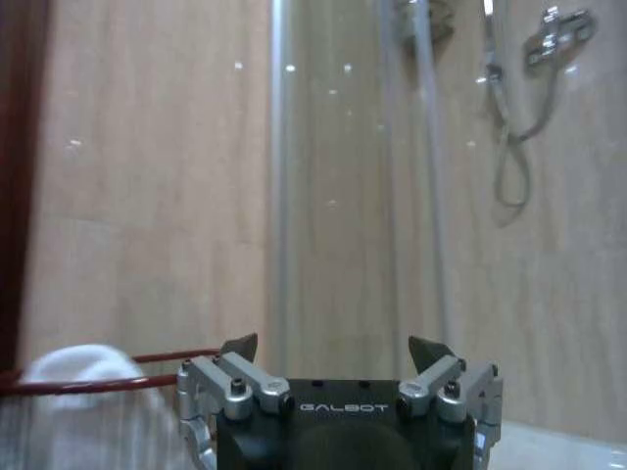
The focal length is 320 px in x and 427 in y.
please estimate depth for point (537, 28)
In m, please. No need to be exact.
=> 1.26 m or so.
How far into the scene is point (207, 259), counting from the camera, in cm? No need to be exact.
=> It's 79 cm away.
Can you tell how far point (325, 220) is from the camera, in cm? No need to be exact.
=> That's 81 cm.
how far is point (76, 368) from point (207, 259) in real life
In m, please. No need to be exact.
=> The distance is about 0.36 m.
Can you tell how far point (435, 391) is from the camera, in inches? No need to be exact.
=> Somewhere near 6 in.
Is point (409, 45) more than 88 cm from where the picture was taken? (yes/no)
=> no
